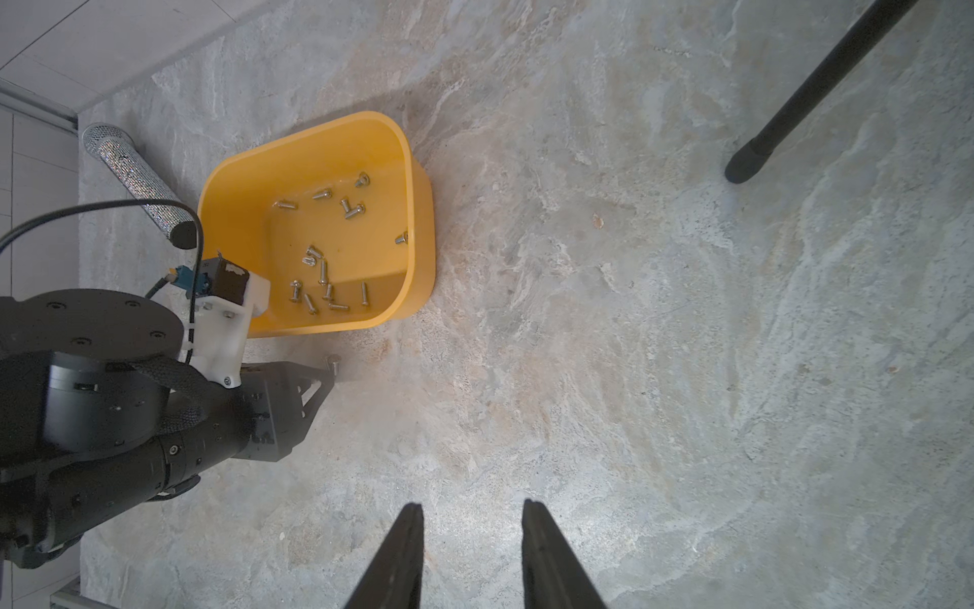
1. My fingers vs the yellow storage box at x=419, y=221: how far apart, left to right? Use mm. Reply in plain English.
Something like 46 millimetres to the left.
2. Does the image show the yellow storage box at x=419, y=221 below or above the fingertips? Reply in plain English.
The yellow storage box at x=419, y=221 appears above the fingertips in the image.
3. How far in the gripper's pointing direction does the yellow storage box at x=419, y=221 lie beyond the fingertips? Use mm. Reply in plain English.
221 millimetres more.
